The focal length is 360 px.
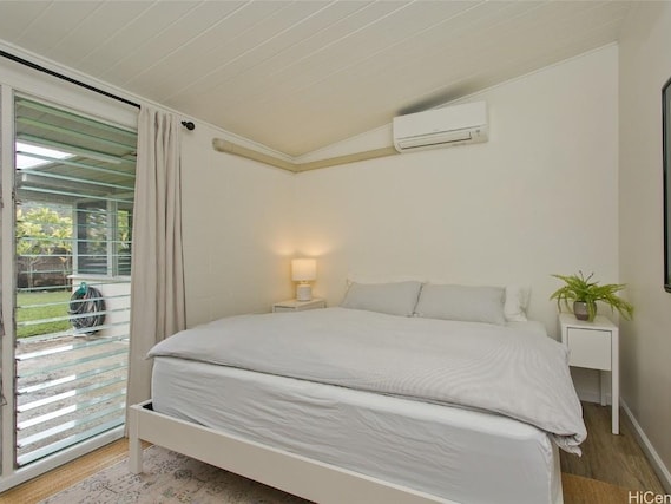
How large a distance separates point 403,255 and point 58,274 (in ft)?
8.33

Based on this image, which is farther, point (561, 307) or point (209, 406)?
point (561, 307)

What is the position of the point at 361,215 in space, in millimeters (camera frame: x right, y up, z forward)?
(265, 363, 3618)

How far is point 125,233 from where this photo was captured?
7.92ft

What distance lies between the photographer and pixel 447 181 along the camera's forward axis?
10.4ft

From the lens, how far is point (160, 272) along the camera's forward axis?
2505 mm

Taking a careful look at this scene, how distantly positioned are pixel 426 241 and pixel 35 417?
9.61 ft

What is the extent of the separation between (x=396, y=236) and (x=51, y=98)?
2.63 m

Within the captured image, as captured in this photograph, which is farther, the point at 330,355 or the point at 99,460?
the point at 99,460

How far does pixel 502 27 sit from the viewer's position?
2255mm

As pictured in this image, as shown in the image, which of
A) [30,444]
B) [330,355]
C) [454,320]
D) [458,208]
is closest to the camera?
[330,355]

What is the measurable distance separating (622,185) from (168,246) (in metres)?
3.17

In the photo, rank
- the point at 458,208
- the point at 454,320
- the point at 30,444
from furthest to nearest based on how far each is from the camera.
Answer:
the point at 458,208
the point at 454,320
the point at 30,444

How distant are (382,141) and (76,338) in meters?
2.84

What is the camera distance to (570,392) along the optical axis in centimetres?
138

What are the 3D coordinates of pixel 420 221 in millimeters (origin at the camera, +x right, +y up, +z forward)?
(783, 280, 3306)

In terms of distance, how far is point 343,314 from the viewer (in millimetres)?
2683

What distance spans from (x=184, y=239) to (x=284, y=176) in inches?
57.4

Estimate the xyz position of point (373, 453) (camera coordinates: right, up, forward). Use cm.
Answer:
(14, -73, 132)

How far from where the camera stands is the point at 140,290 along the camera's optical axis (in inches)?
93.7

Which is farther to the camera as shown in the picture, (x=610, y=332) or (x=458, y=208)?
(x=458, y=208)

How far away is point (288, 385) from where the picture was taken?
155cm

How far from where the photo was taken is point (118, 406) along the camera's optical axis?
94.1 inches
